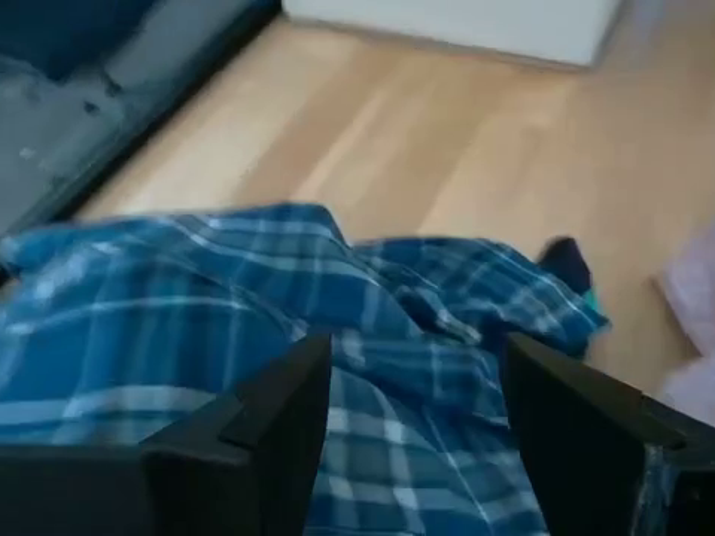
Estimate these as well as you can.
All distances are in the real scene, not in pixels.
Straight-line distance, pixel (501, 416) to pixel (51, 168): 194.8 centimetres.
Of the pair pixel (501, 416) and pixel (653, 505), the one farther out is pixel (501, 416).
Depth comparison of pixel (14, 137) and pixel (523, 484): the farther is pixel (14, 137).
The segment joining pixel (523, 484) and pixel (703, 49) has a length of 38.8 centimetres.
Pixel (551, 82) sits 37.4 centimetres from the camera.
